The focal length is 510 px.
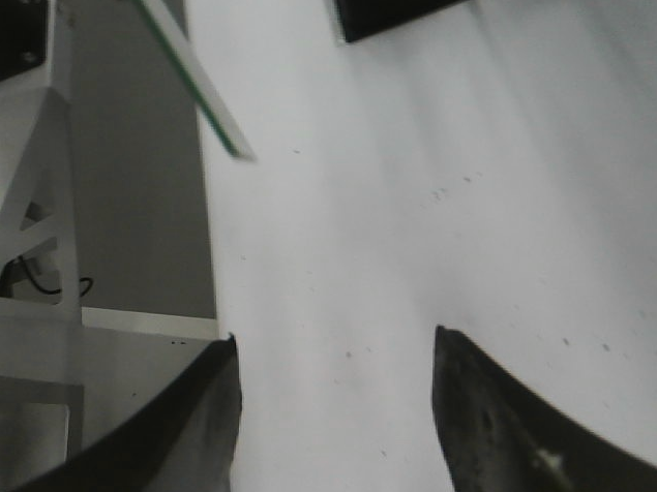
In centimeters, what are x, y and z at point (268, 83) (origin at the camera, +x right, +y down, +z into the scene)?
(-3.8, -10.2, 31.8)

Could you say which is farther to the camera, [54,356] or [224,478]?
[54,356]

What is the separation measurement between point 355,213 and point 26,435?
37.1 centimetres

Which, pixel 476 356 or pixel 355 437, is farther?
pixel 355 437

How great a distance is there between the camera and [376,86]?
11.54 inches

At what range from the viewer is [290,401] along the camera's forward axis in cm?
22.9

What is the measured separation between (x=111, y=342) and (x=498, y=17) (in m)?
0.482

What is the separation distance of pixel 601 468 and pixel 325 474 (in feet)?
0.544

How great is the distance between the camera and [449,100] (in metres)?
0.275

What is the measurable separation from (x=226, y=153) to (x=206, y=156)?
1.3cm

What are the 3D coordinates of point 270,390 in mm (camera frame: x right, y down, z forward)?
(-26, 65, 233)

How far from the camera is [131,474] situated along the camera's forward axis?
0.218 ft

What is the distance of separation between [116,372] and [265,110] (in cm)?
37.0

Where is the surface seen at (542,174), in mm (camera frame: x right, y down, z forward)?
(102, -34, 243)

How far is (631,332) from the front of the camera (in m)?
0.205

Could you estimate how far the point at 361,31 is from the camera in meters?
0.308

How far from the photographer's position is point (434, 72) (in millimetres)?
285

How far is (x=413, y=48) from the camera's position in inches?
11.70

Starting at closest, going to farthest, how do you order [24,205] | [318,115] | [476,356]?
[476,356] → [318,115] → [24,205]

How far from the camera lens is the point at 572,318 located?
212 millimetres

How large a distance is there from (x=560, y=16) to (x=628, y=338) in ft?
0.585

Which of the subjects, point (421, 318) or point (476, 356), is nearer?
point (476, 356)

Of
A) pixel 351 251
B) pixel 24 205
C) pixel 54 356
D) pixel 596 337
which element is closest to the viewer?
pixel 596 337
